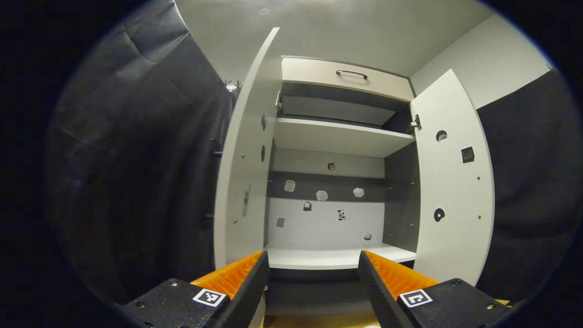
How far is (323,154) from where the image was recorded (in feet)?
2.50

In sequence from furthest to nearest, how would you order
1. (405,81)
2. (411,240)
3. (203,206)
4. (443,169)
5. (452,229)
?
(203,206)
(405,81)
(411,240)
(443,169)
(452,229)

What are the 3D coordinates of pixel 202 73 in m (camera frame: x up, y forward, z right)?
(0.539, 0.764, -0.487)

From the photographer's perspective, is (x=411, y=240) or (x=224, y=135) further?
(x=224, y=135)

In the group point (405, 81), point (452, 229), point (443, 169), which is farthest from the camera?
point (405, 81)

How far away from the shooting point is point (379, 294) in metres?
0.07

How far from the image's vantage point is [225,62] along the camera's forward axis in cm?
119.2

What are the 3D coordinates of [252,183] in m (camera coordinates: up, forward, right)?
(-0.038, 0.303, -0.068)

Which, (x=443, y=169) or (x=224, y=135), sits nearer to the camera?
(x=443, y=169)

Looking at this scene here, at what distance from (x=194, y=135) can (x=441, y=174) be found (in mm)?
1028

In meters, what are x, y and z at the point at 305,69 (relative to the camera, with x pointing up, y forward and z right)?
(0.405, 0.595, 0.042)

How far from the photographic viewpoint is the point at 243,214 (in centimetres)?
25.4

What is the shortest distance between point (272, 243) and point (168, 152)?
600 millimetres

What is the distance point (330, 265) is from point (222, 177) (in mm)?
397

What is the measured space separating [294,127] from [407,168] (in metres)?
0.44

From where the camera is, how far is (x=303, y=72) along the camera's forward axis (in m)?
0.59

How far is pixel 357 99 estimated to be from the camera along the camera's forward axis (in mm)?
625

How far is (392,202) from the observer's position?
2.118 feet

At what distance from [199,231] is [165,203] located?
323mm

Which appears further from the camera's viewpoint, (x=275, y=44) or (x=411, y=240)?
(x=411, y=240)

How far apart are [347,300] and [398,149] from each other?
2.218ft

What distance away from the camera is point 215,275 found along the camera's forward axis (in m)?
0.09

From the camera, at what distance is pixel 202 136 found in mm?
892
